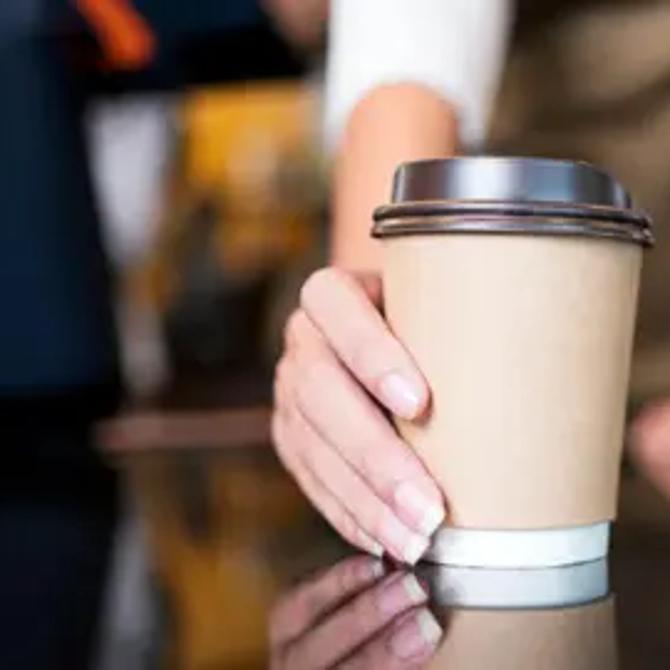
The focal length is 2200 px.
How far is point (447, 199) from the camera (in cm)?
70.4
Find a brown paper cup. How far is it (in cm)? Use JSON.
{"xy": [519, 373], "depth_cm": 71.4}
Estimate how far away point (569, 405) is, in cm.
72.6
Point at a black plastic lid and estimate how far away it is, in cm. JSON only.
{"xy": [509, 199], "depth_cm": 69.8}
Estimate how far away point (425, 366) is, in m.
0.725
